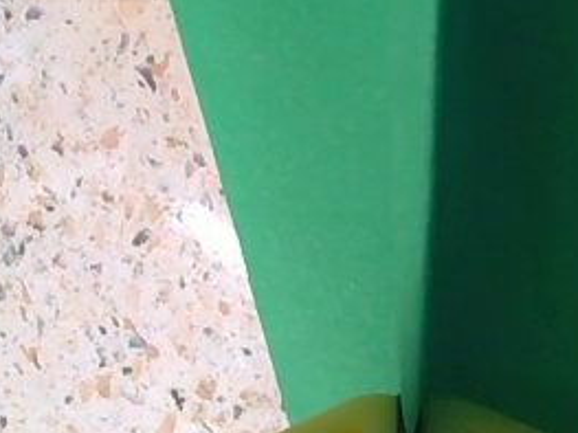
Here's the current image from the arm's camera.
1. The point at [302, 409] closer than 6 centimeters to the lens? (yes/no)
no
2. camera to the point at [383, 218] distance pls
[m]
About 0.101 meters.
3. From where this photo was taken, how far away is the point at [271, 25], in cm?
About 10.5 centimeters from the camera.
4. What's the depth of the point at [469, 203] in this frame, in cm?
Looks like 9.3 centimeters.
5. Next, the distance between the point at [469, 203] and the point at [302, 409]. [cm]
They're about 3.6 centimeters apart.
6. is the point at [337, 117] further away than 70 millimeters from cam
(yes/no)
yes
